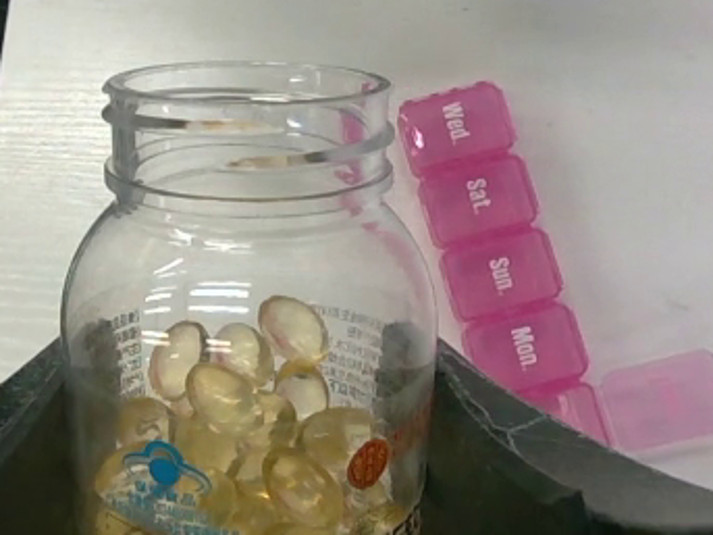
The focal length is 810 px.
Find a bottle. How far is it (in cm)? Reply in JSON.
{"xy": [250, 317], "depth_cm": 9.5}
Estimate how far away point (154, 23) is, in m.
0.339
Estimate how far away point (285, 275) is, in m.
0.095
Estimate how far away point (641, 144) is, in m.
0.316
